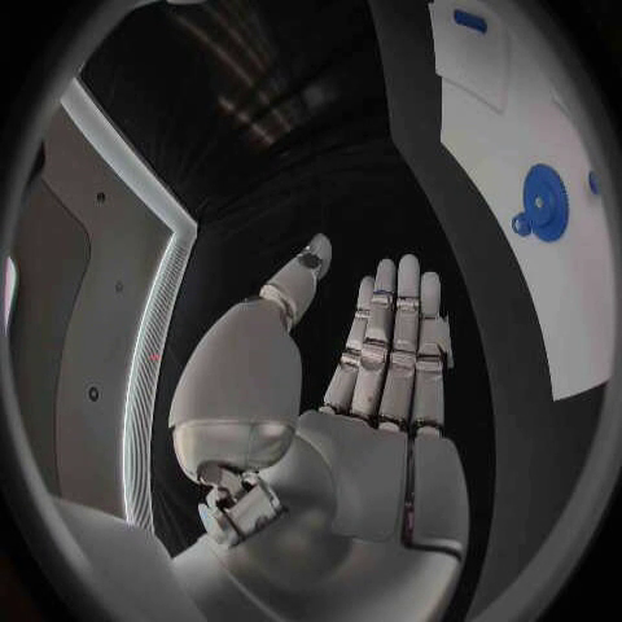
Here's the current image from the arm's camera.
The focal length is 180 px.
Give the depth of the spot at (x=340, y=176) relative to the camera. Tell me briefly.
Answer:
Relative to the camera, the spot at (x=340, y=176) sits at a depth of 78.7 cm.
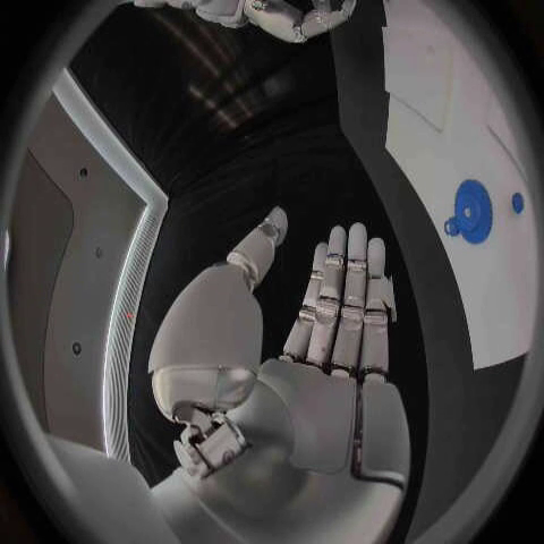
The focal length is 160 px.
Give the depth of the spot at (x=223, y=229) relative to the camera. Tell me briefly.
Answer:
Relative to the camera, the spot at (x=223, y=229) sits at a depth of 88.1 cm.
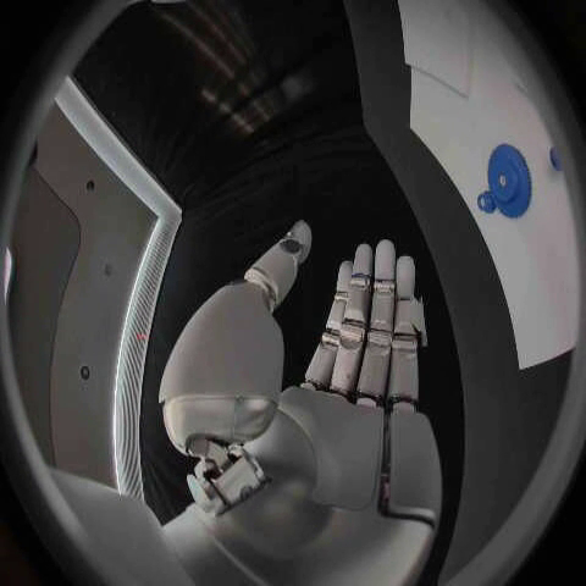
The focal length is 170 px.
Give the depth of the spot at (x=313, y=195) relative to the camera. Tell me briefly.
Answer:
Relative to the camera, the spot at (x=313, y=195) sits at a depth of 74.6 cm.
